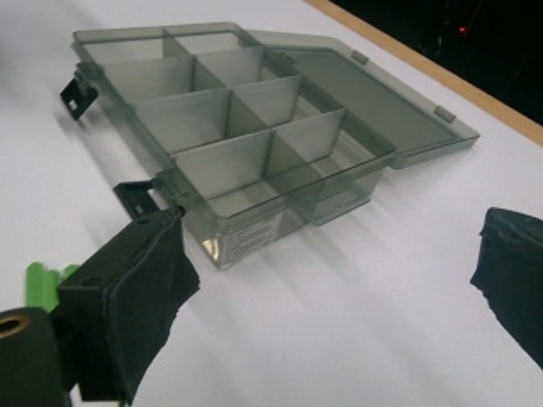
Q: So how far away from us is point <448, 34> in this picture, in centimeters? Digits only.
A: 180.7
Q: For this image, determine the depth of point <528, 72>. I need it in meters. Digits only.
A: 1.446
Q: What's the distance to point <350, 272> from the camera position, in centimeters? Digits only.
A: 20.9
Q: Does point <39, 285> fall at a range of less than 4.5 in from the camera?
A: No
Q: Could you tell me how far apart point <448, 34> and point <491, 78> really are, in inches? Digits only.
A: 14.8
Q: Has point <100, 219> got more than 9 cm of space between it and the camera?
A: Yes
